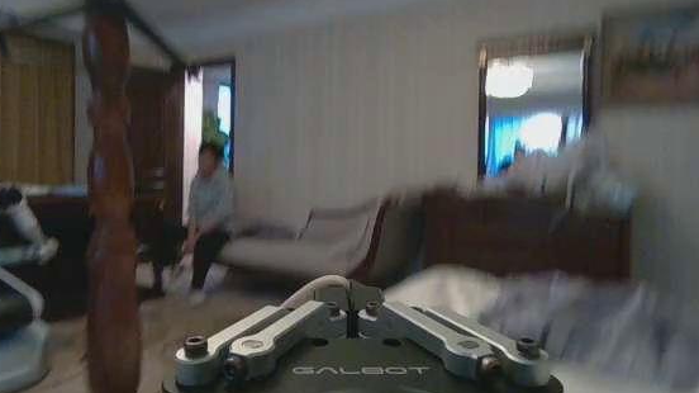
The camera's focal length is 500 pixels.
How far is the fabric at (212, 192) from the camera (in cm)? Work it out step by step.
True size ≈ 42.6 cm
Edges: (209, 225), (214, 172)
Size in pixels = √((214 - 209)² + (225 - 172)²) = 53 px
Distance = focal length · true size / size in pixels = 500 · 42.6 / 53 = 401.9 cm
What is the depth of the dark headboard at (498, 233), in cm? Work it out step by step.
True size ≈ 114.7 cm
Edges: (424, 227), (629, 246)
Size in pixels = √((629 - 424)² + (246 - 227)²) = 206 px
Distance = focal length · true size / size in pixels = 500 · 114.7 / 206 = 278.4 cm
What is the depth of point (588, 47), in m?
3.116
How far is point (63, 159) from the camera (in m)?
4.851
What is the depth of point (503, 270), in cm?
295.8
